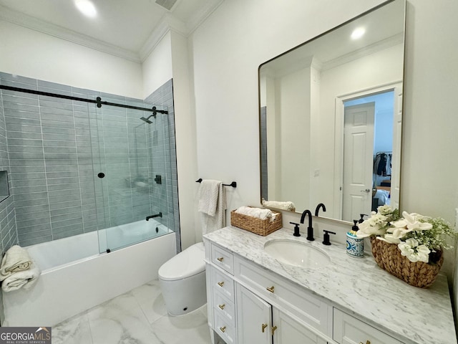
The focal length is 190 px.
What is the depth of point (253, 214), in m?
1.326
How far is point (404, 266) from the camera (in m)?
0.724
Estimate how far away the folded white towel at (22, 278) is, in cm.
141.0
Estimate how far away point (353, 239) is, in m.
0.943
